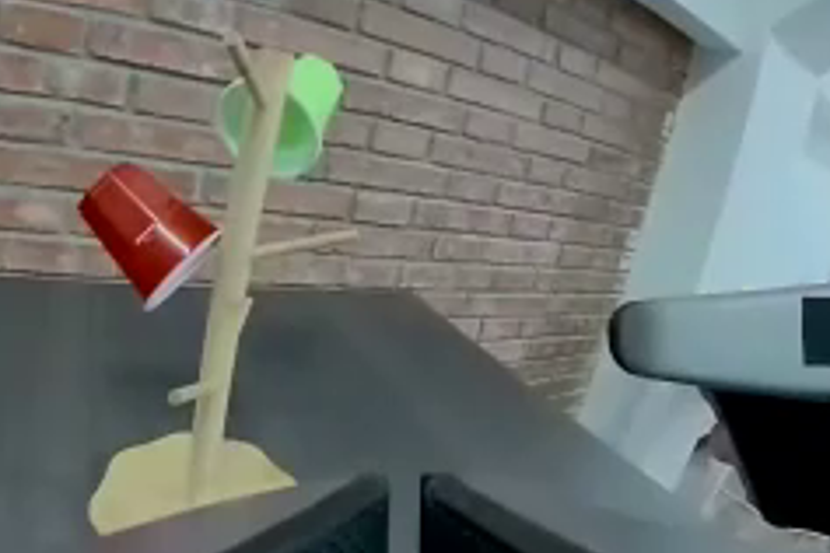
**The red cup seen at [148, 232] is how far from the camera? Answer in inches. No need to be exact.**
12 inches

**I'm about to grab the red cup seen at [148, 232]. How wide is it? Answer in inches. No need to be exact.**
2 inches

